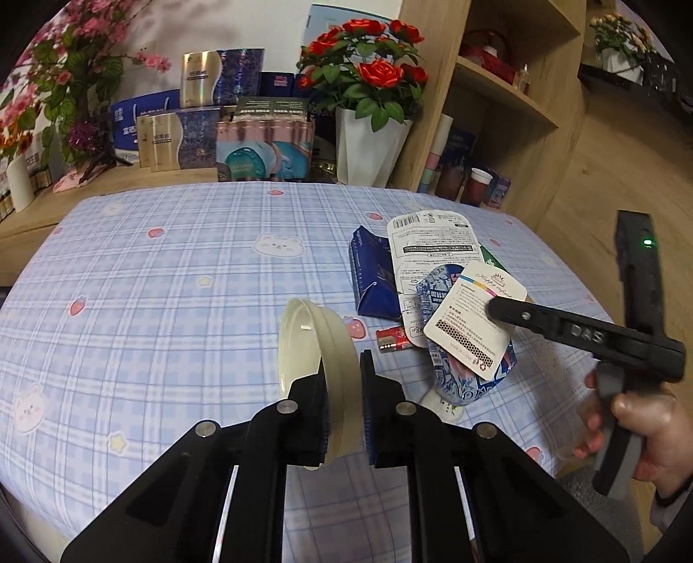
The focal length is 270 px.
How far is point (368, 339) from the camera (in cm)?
25.2
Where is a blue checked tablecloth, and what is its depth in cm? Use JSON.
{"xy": [173, 269], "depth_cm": 26.8}
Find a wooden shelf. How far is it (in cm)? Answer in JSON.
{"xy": [498, 100], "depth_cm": 57.7}
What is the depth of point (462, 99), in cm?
70.4
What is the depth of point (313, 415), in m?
0.074
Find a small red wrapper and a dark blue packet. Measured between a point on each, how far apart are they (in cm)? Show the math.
Small red wrapper: pixel (392, 340), depth ~ 23.9 cm
Dark blue packet: pixel (373, 277), depth ~ 25.8 cm
Offset in the image plane ~ 6.0 cm
Depth offset = 25.8 - 23.9 = 1.9 cm
Total distance = sqrt(offset in the image plane**2 + depth offset**2) = sqrt(6.0**2 + 1.9**2) = 6.3 cm
